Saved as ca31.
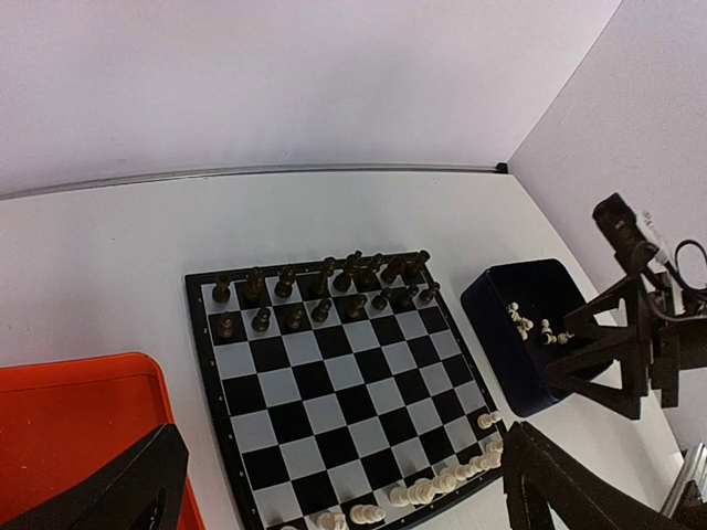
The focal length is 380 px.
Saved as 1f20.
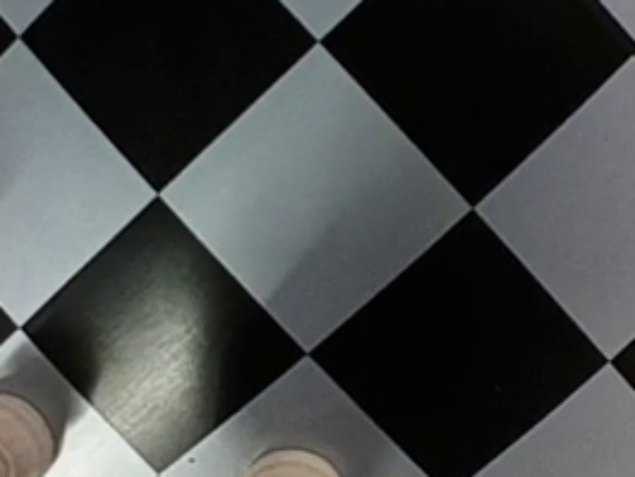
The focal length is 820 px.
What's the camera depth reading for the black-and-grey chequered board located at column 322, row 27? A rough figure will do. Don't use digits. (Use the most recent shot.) Eleven centimetres
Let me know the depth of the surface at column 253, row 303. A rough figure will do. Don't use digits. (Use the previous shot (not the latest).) Thirty-five centimetres
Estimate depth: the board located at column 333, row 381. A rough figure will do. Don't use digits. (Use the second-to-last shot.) Thirty-three centimetres
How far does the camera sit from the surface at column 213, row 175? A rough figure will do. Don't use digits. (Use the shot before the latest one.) Forty-seven centimetres
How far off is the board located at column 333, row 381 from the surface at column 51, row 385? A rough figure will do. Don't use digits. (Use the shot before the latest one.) Twenty-five centimetres
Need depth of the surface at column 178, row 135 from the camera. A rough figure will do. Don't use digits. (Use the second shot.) Eleven centimetres
